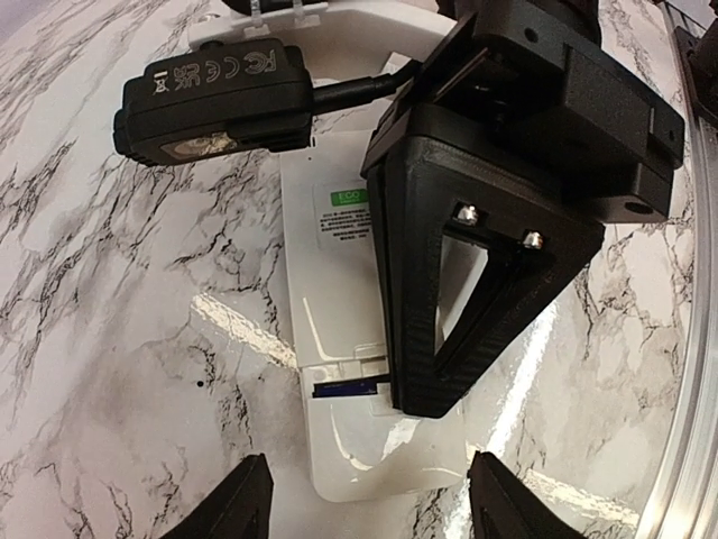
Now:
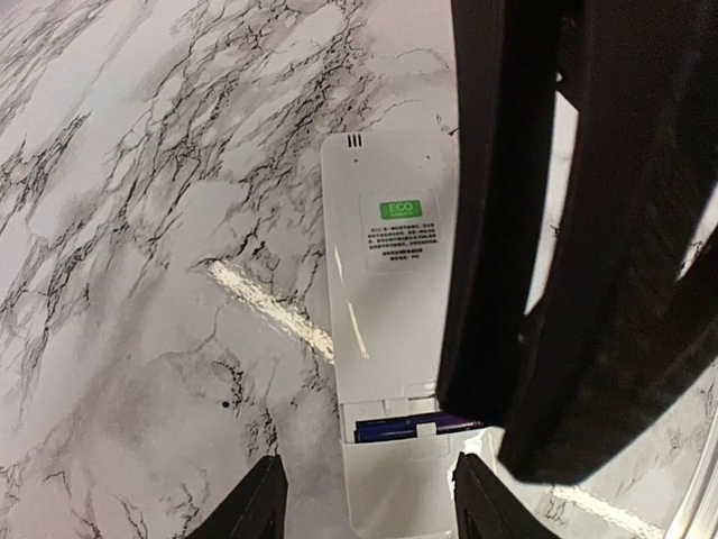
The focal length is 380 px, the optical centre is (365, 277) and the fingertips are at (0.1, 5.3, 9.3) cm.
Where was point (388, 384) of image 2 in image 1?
[342, 348]
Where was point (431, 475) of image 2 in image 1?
[391, 432]
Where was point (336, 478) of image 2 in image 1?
[302, 448]
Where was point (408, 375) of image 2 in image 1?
[360, 339]
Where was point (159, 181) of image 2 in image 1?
[139, 195]
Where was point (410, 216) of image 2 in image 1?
[357, 202]
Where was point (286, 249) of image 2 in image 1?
[250, 244]
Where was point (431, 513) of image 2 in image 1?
[393, 472]
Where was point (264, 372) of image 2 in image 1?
[233, 352]
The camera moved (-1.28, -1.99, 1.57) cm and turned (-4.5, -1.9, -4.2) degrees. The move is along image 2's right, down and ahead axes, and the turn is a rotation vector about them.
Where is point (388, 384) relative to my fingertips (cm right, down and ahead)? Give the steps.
In image 1: (342, 348)
Lens distortion: small
Corrected for the turn = (342, 348) rotated by (4.5, 1.9, 4.2) degrees = (351, 316)
Disparity in y = 316 - 384 = -68 px
Pixels from centre = 316 - 277 = 39 px
Depth = (focal length * move down - pixels from centre * move ahead) / disparity = (380 * (-1.99) - 39 * 1.57) / (-68) = (-756.2 - 61.23) / (-68) = -817.43 / (-68) = 12.0 cm
Right of the camera = (x - centre x) * depth / focal length = (388 - 365) * 12.0 / 380 = 0.7 cm
Down from the camera = (y - centre y) * depth / focal length = (384 - 277) * 12.0 / 380 = 3.4 cm
From the fingertips = (right, down, depth) - fingertips = (0.7, 3.4, 12.0) - (0.1, 5.3, 9.3) = (0.6, -1.9, 2.7) cm
Is that point where the fingertips would close? no
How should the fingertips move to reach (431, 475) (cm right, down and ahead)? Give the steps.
In image 1: (391, 432)
Lens distortion: too large to triangulate
Depth ≈ 11.4 cm
Right of the camera ≈ 2.2 cm
Down from the camera ≈ 6.6 cm
From the fingertips = (right, down, depth) - fingertips = (2.2, 6.6, 11.4) - (0.1, 5.3, 9.3) = (2.1, 1.3, 2.1) cm
Is that point where the fingertips would close? no
